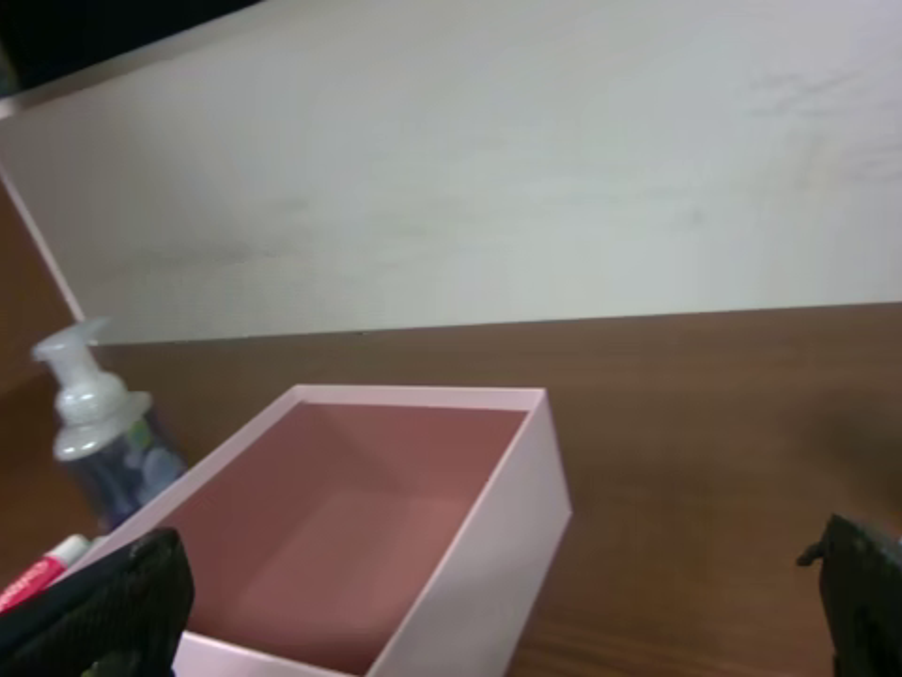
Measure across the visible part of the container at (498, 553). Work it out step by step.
Actual size ≈ 25.0 cm
Opposite edges: (113, 531), (564, 531)
Apparent size = 564 − 113 = 451 px
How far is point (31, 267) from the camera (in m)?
0.953
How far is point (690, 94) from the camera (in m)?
0.532
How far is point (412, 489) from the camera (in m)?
0.436
